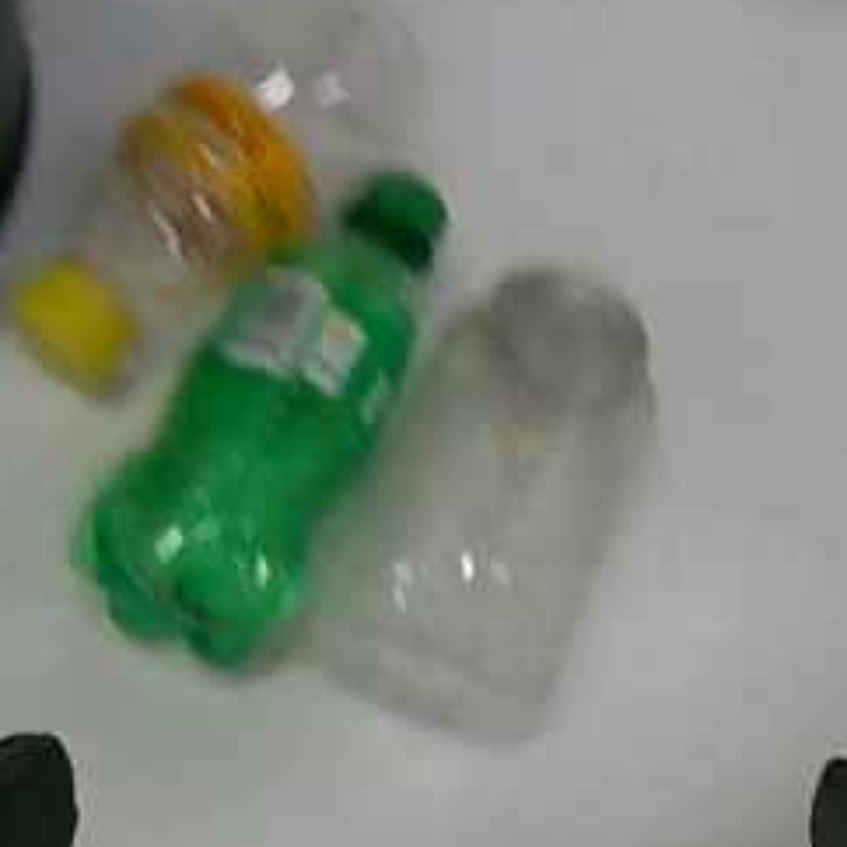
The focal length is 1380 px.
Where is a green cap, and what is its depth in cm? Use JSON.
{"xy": [400, 215], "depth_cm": 41.2}
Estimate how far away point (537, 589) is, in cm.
37.0
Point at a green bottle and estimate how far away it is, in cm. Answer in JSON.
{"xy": [204, 523], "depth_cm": 35.3}
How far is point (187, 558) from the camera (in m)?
0.35
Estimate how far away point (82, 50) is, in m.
0.44
